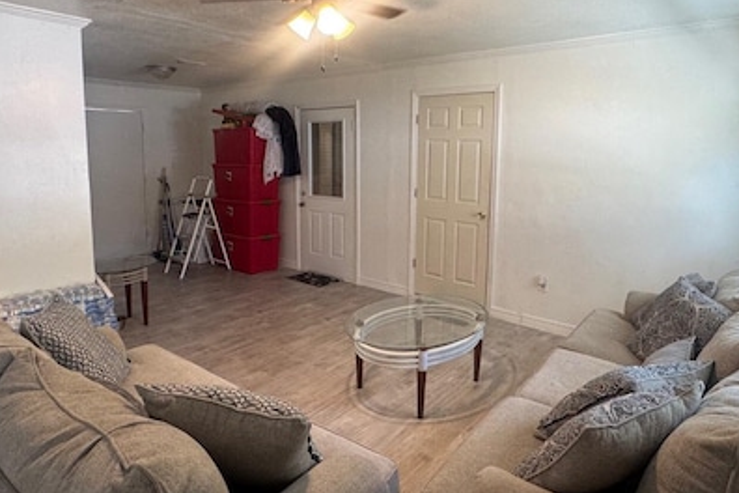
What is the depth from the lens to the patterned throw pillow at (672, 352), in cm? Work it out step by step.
Edge pixels: (644, 359), (694, 352)
Physical span across the view ≈ 20.6 cm
Span in the image = √((694 - 644)² + (359 - 352)²) = 50 px
Focal length ≈ 480 px
Distance from the camera = focal length · physical span / span in the image = 480 · 20.6 / 50 = 197.8 cm
